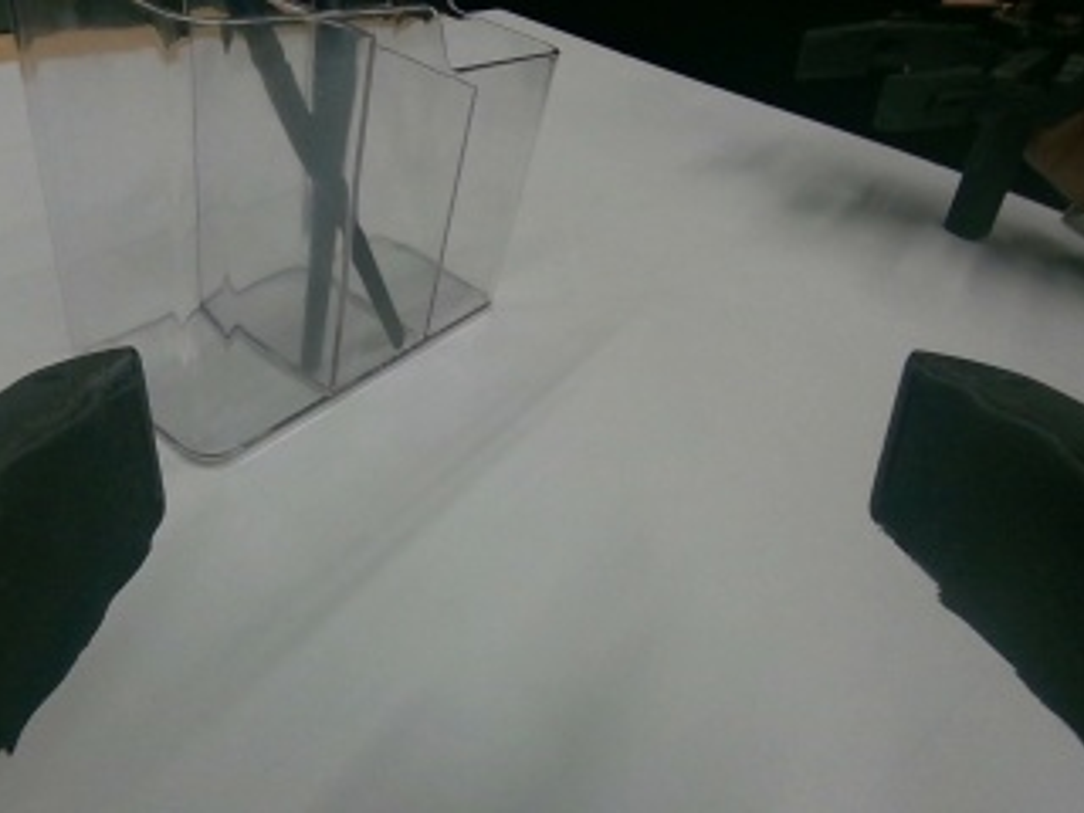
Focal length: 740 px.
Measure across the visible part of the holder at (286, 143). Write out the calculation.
Real size ≈ 13.0 cm
Edge pixels: (52, 230), (509, 230)
Apparent size = 509 - 52 = 457 px
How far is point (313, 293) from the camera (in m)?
0.175
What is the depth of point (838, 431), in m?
0.245
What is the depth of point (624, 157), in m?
0.422
